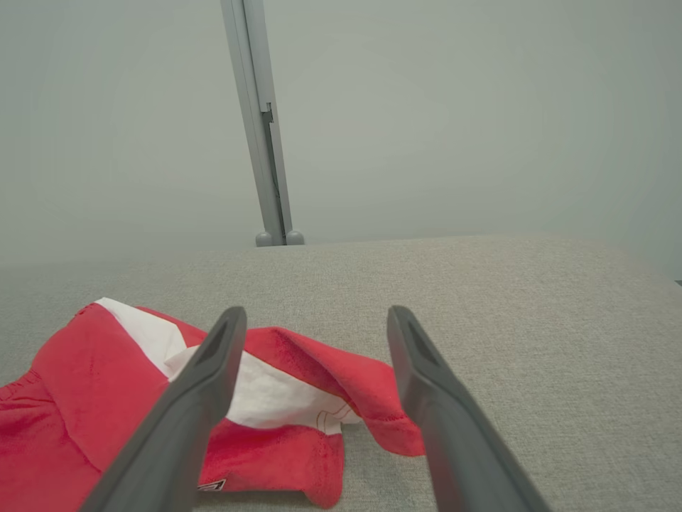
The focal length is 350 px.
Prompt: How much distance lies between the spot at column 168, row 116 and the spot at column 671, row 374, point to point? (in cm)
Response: about 80 cm

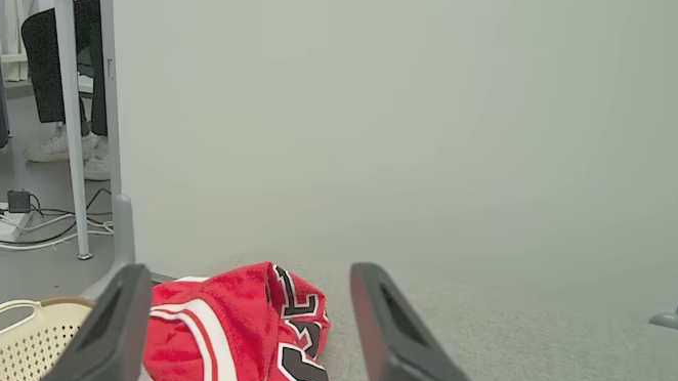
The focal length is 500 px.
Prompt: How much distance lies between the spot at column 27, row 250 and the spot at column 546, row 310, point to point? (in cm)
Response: about 127 cm

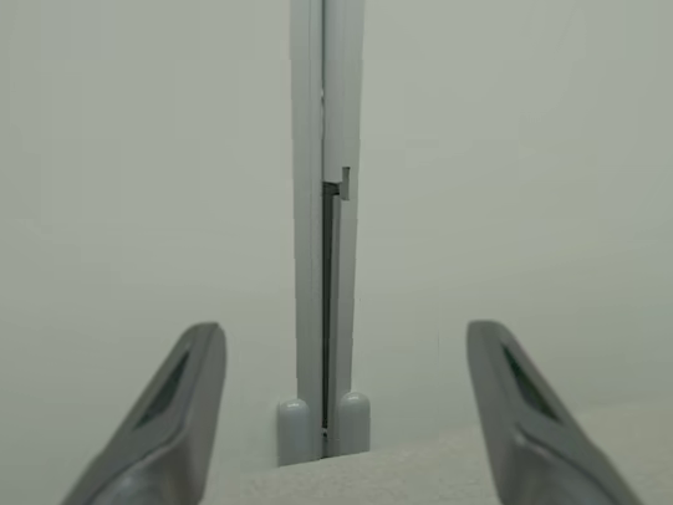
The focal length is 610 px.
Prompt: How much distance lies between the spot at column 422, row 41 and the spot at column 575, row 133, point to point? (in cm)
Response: about 21 cm

